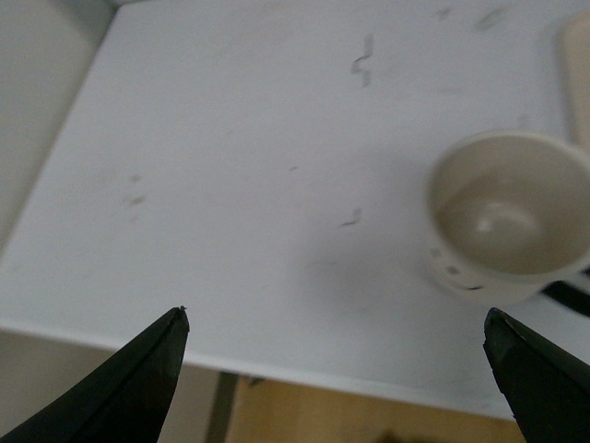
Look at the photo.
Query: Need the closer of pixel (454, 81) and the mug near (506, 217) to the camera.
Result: mug near (506, 217)
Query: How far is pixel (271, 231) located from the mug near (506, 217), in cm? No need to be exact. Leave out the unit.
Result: 19
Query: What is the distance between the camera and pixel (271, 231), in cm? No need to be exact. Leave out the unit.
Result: 34
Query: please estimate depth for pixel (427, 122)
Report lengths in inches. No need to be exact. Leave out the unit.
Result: 14
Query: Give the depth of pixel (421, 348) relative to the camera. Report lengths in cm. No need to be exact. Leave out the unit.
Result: 27
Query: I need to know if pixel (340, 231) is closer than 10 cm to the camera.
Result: no
